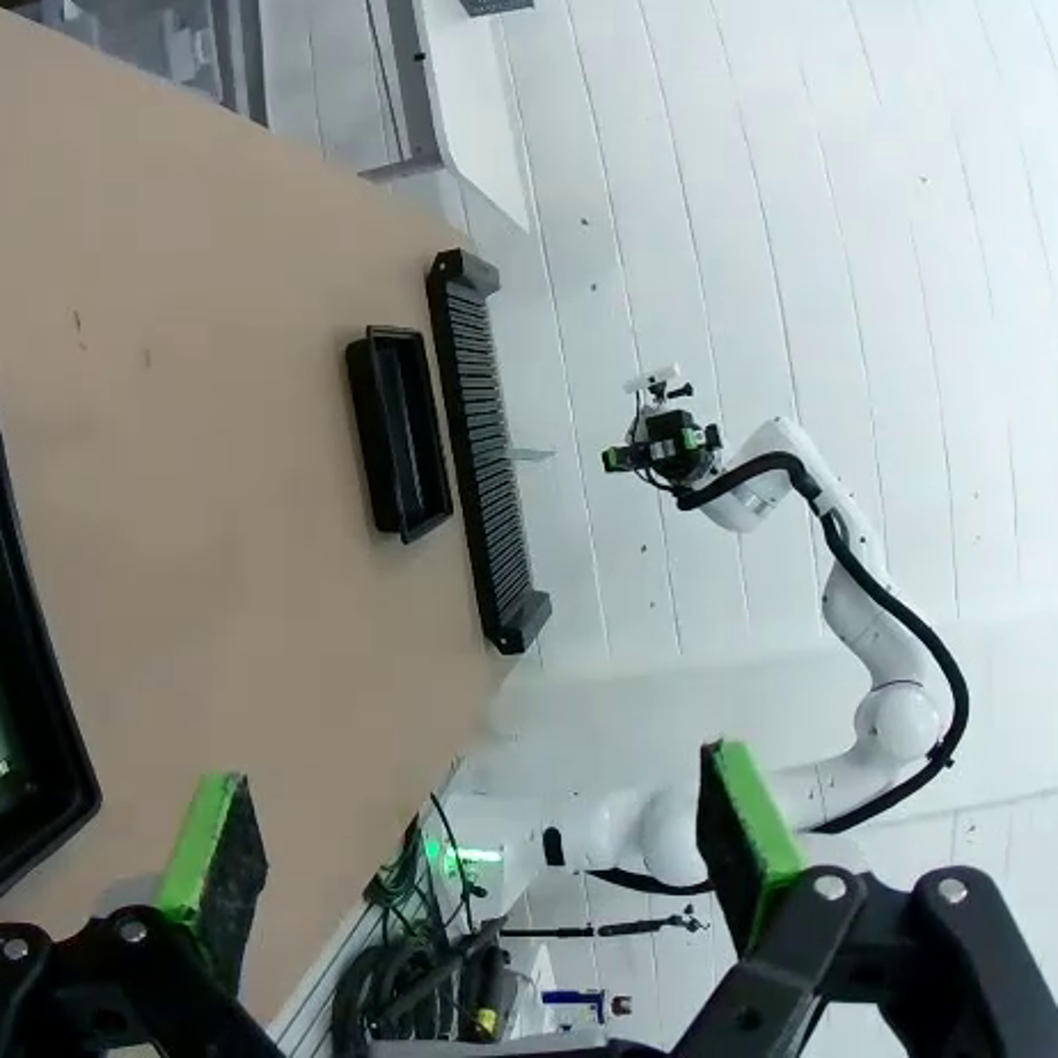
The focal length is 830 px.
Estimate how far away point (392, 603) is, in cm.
72.5
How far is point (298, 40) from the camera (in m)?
2.118
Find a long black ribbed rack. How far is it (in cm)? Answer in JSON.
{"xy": [461, 280], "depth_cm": 92.5}
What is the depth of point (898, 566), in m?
1.953
